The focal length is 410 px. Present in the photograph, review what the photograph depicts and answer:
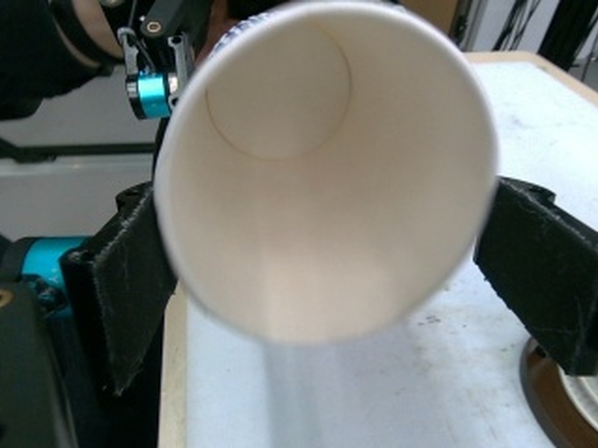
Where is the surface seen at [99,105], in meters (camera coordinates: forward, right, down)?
(1.978, -0.978, -0.583)

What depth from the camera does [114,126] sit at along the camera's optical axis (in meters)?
1.84

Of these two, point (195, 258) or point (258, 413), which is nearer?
point (195, 258)

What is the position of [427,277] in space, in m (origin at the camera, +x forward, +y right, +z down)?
(0.111, 0.035, 0.015)

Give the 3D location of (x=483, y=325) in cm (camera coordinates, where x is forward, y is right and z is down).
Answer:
(27.0, 12.3, 6.8)

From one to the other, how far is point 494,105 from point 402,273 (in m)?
0.47

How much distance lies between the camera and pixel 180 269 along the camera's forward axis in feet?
0.31

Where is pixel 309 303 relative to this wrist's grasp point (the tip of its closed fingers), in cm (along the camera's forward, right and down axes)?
(0.5, -0.5, 1.5)

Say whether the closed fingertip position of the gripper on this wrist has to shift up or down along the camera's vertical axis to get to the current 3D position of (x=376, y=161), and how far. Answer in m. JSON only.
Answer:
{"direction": "up", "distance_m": 0.029}

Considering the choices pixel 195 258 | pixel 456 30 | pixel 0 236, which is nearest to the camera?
pixel 195 258

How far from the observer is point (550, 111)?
1.652 feet

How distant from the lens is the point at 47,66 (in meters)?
0.28

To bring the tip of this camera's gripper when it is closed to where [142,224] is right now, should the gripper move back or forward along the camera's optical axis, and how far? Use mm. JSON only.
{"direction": "back", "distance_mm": 26}

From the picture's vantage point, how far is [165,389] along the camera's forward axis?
0.23 m

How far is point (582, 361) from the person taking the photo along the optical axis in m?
0.08

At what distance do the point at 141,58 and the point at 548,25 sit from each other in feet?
5.15

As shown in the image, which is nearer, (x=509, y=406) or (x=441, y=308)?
(x=509, y=406)

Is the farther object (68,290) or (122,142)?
(122,142)

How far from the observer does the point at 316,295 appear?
0.395 feet

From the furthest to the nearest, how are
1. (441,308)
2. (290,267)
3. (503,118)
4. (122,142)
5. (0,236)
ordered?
1. (122,142)
2. (503,118)
3. (0,236)
4. (441,308)
5. (290,267)

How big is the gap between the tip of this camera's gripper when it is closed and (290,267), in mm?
18

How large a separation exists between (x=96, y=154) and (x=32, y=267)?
5.958 ft

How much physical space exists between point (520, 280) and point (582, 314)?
0.02 meters

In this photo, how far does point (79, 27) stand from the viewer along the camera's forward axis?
25.3cm

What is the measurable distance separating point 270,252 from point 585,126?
509mm

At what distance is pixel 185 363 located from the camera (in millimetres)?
243

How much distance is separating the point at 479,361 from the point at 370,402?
0.249ft
